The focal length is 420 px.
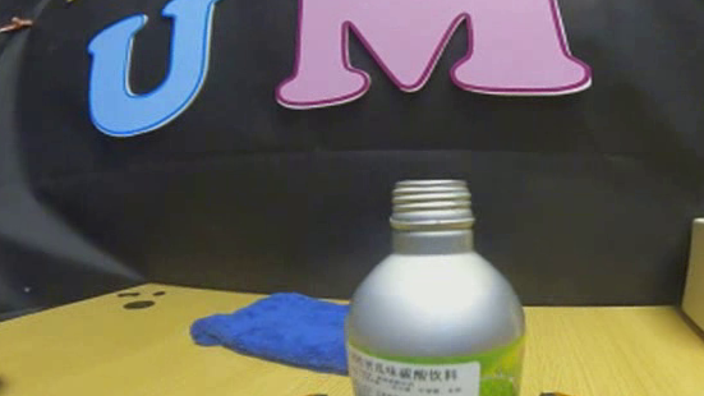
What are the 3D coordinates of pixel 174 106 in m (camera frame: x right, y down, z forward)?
(-0.275, -0.164, 0.564)

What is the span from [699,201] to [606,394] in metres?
0.314

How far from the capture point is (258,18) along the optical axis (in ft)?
1.659

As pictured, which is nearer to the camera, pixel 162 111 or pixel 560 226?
pixel 560 226

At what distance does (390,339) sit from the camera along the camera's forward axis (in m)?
0.127

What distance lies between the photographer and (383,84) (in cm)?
47.1

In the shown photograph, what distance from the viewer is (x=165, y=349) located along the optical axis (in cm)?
41.9

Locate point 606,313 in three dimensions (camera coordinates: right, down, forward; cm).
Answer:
(32.4, 16.3, 42.5)

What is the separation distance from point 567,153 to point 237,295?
54.1cm

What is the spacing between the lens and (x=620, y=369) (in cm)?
27.4

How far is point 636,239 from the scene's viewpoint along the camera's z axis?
407 mm

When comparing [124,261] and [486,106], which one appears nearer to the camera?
[486,106]

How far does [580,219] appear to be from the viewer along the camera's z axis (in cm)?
42.9

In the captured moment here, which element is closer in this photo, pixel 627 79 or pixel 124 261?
pixel 627 79

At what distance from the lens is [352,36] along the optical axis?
0.468 meters

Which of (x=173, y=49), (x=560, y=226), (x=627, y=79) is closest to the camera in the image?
(x=627, y=79)

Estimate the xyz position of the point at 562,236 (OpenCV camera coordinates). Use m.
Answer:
(0.256, 0.049, 0.444)

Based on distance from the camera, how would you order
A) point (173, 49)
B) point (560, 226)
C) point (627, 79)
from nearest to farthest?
point (627, 79)
point (560, 226)
point (173, 49)

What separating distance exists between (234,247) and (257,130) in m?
0.205

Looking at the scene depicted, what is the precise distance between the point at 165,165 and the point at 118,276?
0.250 meters

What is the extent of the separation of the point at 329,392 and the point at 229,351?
15.6cm

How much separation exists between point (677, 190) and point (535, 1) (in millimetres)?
309

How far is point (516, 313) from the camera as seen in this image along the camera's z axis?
0.438 ft
